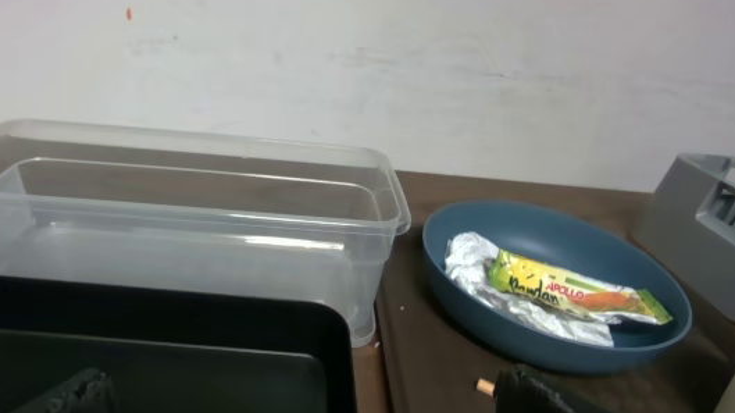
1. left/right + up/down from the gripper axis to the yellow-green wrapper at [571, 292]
217 millimetres right; 132 millimetres down
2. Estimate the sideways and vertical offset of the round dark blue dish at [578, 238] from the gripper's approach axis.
258 millimetres right; 118 millimetres down
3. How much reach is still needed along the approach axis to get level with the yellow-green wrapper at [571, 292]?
Roughly 234 millimetres
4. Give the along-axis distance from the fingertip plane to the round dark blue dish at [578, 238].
Roughly 305 millimetres
